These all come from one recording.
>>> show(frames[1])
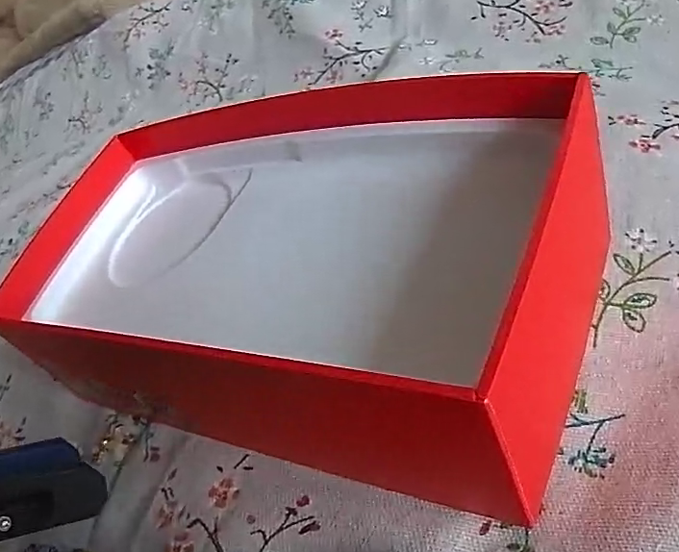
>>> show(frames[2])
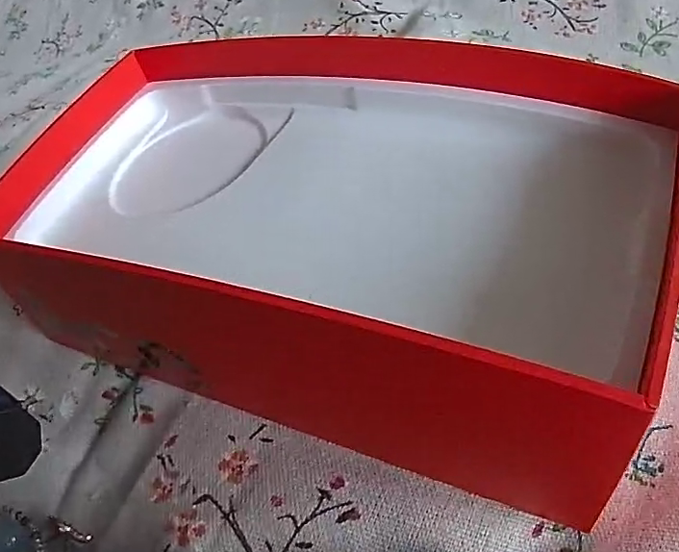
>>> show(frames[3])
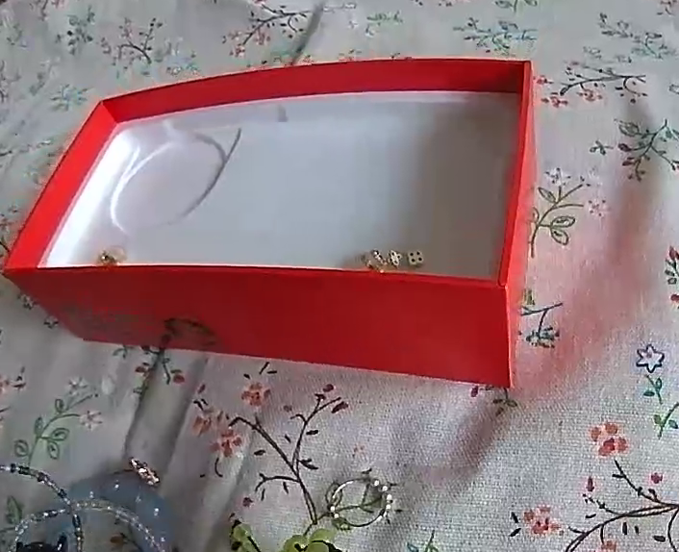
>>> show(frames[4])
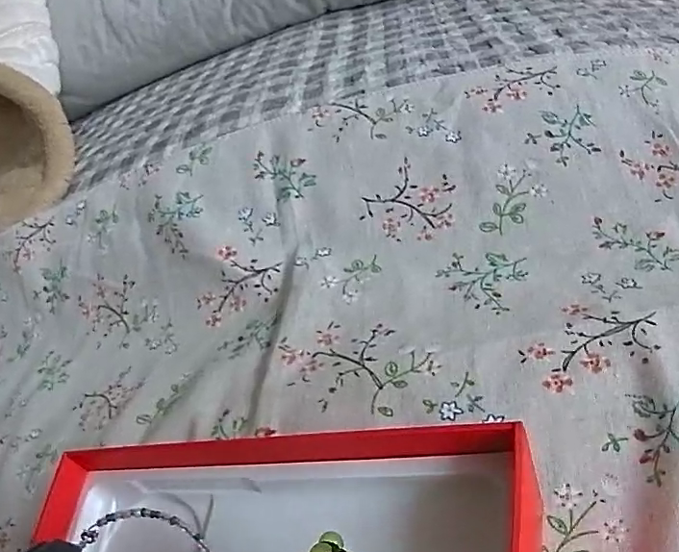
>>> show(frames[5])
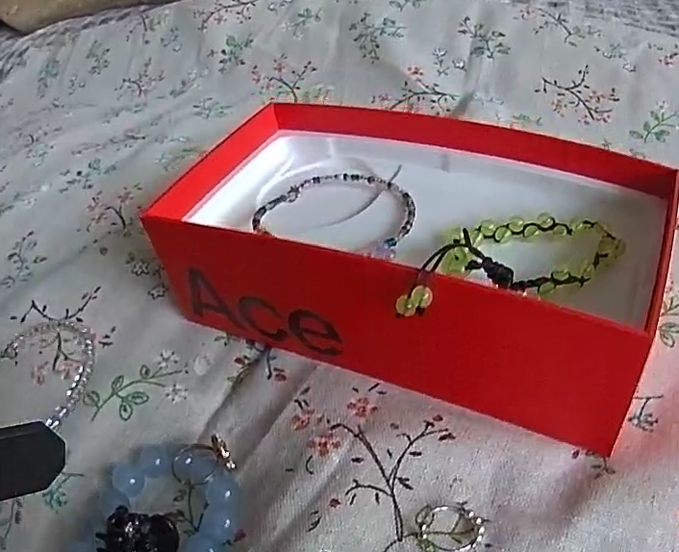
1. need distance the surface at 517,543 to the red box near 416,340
6.9 cm
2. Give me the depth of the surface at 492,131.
22.3 cm
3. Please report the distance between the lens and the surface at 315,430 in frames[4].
23.8 cm
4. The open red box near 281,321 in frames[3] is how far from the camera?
17.9 cm
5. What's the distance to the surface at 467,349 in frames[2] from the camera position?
8.3 cm
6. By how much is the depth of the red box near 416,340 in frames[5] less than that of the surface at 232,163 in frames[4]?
21.4 cm
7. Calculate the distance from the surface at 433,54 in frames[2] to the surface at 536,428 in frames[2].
10.4 cm
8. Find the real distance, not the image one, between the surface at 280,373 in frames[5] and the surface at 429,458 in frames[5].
6.9 cm
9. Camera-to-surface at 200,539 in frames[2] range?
12.5 cm
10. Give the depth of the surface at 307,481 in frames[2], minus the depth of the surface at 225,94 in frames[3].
-9.5 cm
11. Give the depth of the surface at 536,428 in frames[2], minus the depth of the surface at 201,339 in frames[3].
-11.9 cm
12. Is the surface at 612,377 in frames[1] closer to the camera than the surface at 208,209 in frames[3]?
yes
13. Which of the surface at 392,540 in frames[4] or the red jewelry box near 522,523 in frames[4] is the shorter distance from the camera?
the red jewelry box near 522,523 in frames[4]
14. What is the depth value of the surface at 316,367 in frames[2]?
10.8 cm
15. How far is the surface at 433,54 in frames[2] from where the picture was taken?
15.0 cm
